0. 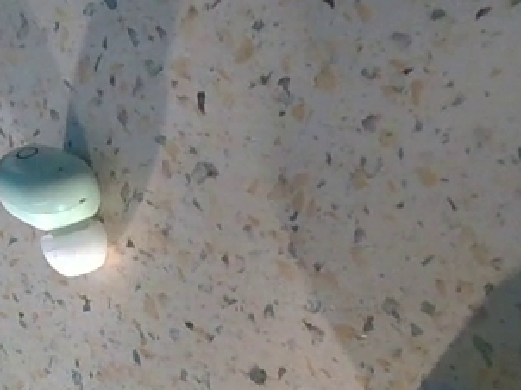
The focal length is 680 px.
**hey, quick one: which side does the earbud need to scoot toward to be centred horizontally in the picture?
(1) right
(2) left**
1

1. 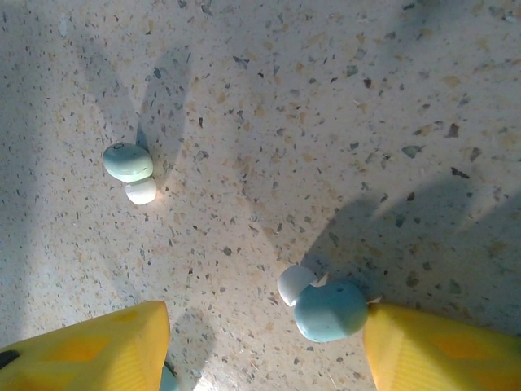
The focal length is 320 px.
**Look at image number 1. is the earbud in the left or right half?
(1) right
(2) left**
2

